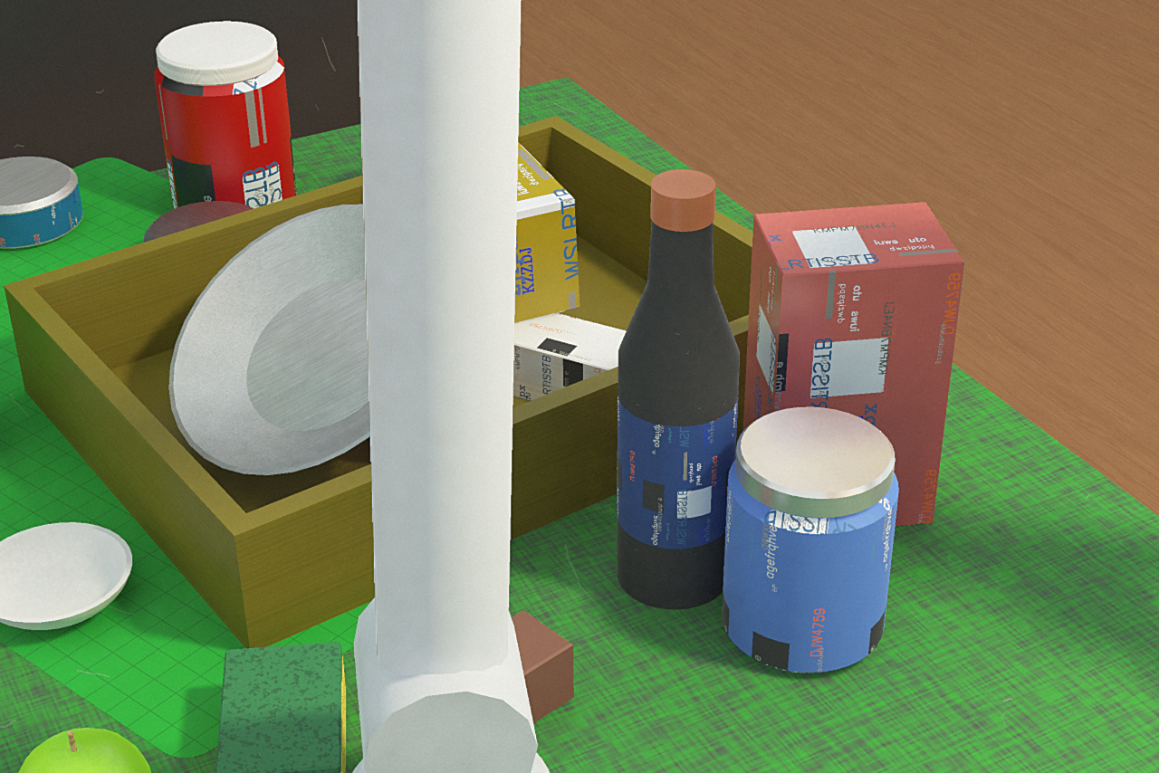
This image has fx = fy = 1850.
I'd like to know how much farther the spot at pixel column 45, row 219 is than the bowl at column 60, row 574 from where the camera is. A rough figure will do. Tell me briefly.
Around 30 cm deeper.

Depth of the spot at pixel column 278, row 117 from the viewer? A rough figure will do. Answer in a sentence.
It's about 129 cm away.

closer to camera: the jar at column 809, row 539 or the plate at column 279, row 349? Answer in a sentence.
The nearer one is the jar.

Range to the box at column 858, row 329? A rough figure will do. Tell me briefly.
Roughly 94 cm.

What distance is the spot at pixel column 742, row 423 from the camera at? A rough figure will do. Answer in a sentence.
It's roughly 108 cm from the lens.

Does the spot at pixel column 778, row 522 fall at a range of less than 130 cm from the camera?
yes

Measure the straight-line distance from the box at column 858, row 329 to the jar at column 809, row 539. A rough figure will do. Answer in a sentence.
That's roughly 13 cm.

